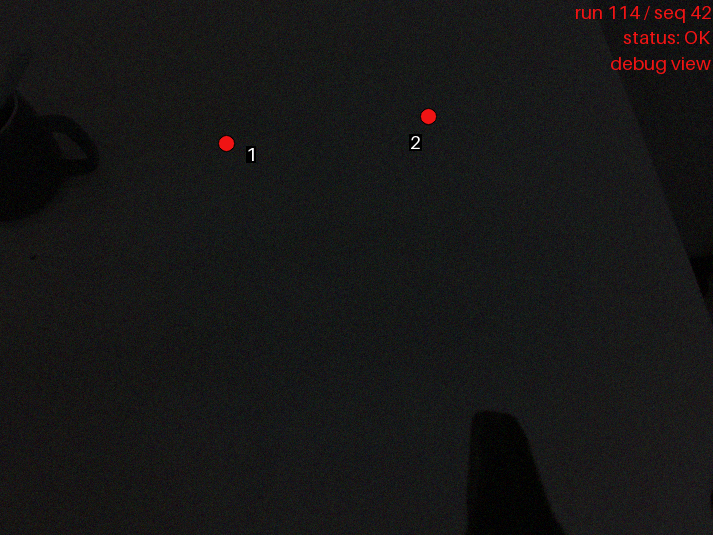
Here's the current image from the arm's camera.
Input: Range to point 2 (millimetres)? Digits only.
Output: 624
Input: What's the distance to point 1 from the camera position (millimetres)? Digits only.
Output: 605
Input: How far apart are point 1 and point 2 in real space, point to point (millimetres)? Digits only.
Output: 185
